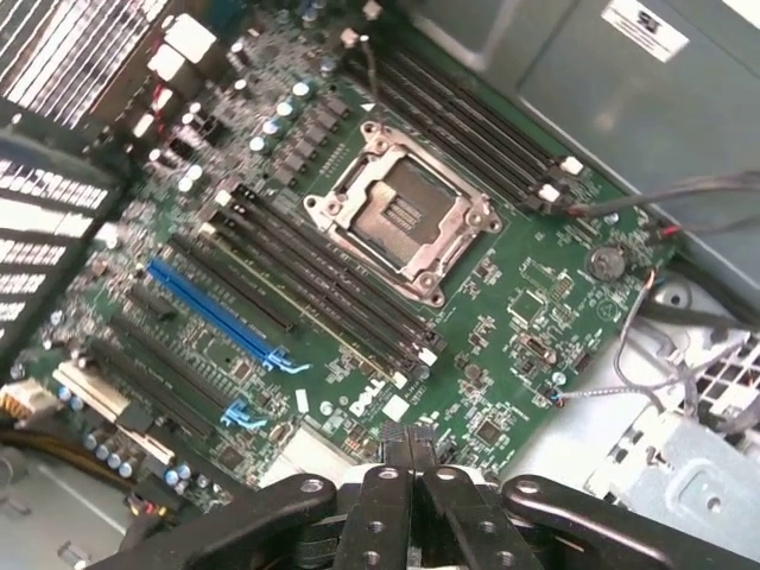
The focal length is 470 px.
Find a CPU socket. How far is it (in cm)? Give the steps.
Position in the image: (399, 210)
Endpoints: (345, 170), (459, 256)
Apparent span = sqrt((459 - 345)**2 + (256 - 170)**2) = 143 px
Physical span ~ 8.4 cm
Depth = focal length * physical span / apparent span = 470 * 8.4 / 143 = 27.6 cm
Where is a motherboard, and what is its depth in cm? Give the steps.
Position in the image: (339, 260)
Endpoints: (200, 505), (492, 92)
Apparent span = sqrt((492 - 200)**2 + (505 - 92)**2) = 506 px
Physical span ~ 30.7 cm
Depth = focal length * physical span / apparent span = 470 * 30.7 / 506 = 28.5 cm
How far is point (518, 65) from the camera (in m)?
0.245
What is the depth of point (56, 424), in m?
0.282
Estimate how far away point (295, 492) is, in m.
0.096
